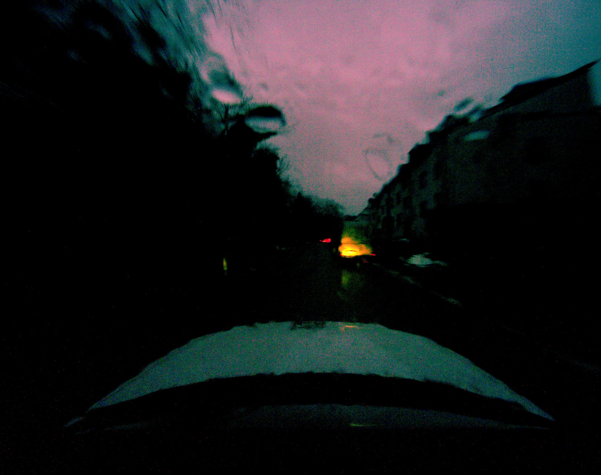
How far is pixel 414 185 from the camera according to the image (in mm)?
23558

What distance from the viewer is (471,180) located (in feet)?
54.8

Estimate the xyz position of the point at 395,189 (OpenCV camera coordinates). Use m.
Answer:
(12.17, -6.13, 30.07)

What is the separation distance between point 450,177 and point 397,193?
13.7m

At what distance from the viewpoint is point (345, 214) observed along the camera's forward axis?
13.0m

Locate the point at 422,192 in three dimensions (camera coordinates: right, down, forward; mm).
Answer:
(11276, -4121, 21484)

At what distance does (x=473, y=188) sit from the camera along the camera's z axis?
16.6 metres

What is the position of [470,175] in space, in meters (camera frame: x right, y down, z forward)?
(12.35, -4.41, 16.72)

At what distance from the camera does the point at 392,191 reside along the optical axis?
31.8m

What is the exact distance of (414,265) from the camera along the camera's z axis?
1185 centimetres

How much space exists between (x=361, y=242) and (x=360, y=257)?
860 mm

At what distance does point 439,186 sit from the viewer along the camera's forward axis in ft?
59.9

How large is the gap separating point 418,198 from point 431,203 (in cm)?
289

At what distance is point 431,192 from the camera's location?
19725mm

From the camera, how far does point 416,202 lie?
75.5 feet
